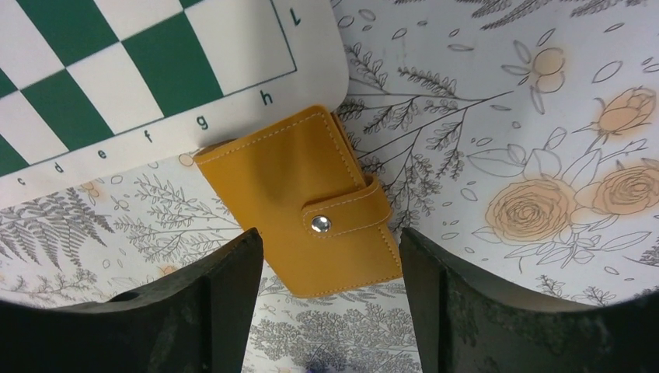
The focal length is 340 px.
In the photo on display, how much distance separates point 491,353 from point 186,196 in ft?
0.587

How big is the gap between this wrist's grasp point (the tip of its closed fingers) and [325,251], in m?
0.030

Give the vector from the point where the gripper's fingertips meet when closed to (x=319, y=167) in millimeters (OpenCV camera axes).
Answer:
(-5, -29, 1)

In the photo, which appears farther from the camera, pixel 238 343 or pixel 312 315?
pixel 312 315

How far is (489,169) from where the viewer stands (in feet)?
0.506

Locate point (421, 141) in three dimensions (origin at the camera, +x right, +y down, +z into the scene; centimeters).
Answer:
(4.0, -2.2, 15.2)

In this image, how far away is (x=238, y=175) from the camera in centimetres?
16.3

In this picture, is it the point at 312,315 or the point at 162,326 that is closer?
the point at 162,326

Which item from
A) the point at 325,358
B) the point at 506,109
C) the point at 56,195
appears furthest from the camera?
the point at 325,358

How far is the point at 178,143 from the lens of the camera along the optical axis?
175 mm

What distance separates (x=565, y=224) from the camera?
0.536 feet

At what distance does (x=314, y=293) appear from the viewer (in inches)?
7.87

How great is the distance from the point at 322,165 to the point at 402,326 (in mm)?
143

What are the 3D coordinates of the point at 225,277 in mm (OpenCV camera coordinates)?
(-31, 26, 98)

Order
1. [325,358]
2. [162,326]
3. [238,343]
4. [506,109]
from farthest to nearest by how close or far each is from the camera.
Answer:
[325,358], [506,109], [238,343], [162,326]

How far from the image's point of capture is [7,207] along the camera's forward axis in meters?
0.232

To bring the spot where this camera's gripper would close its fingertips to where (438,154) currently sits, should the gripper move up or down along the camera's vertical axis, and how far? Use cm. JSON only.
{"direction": "up", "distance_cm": 3.5}

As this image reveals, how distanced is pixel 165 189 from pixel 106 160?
0.035 metres

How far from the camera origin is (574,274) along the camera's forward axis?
18.0 centimetres

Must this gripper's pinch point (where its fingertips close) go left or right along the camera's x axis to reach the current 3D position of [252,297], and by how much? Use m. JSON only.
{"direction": "left", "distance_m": 0.030}

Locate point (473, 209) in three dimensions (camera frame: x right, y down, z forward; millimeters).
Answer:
(70, 9, 168)

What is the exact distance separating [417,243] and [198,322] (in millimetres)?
74

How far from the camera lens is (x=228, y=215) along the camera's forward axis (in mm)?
200

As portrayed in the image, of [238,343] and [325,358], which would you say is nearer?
[238,343]

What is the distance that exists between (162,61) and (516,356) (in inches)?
6.59

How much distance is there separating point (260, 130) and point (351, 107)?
0.041 metres

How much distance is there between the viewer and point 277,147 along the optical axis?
0.150 metres
